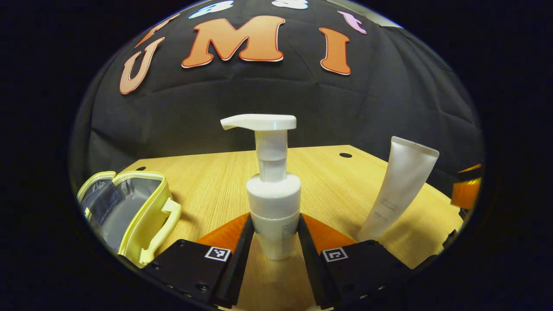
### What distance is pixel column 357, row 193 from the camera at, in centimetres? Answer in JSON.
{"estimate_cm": 27.7}

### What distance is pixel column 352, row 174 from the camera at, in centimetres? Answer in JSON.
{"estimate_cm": 36.5}

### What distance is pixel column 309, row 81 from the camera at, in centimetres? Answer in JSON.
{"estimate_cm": 45.8}

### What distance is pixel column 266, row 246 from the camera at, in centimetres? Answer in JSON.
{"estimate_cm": 12.2}

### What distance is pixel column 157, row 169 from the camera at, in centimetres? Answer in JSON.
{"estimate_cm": 39.9}

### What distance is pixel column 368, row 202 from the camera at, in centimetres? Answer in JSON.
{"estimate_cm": 24.0}

